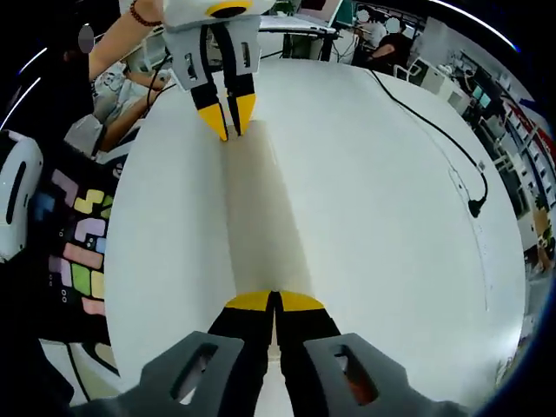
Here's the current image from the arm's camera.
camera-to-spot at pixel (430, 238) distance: 173 mm
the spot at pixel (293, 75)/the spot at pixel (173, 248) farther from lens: the spot at pixel (293, 75)
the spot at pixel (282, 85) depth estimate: 306 mm
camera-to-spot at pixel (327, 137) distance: 236 mm
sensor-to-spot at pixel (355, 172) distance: 210 mm
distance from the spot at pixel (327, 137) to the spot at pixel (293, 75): 228 mm
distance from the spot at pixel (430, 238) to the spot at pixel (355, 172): 137 mm
